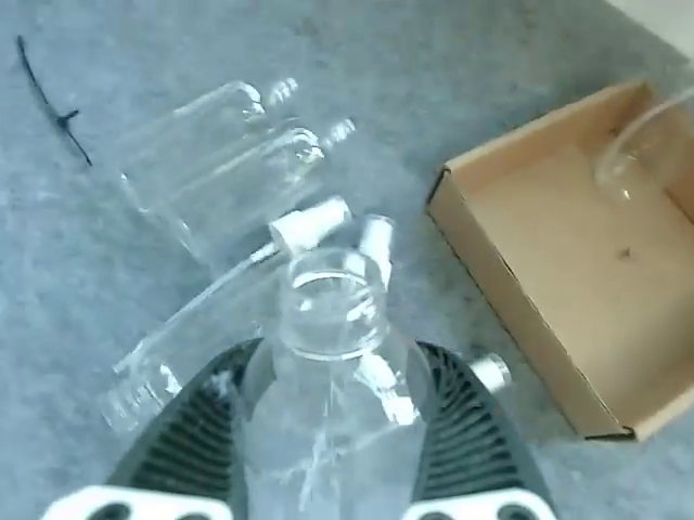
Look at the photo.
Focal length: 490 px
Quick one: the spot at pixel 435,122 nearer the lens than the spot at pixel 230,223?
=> No
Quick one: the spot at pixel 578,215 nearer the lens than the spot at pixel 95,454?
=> No
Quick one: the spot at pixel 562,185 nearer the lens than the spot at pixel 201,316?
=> No
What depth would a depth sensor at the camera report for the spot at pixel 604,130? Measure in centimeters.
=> Looks like 32.2cm.
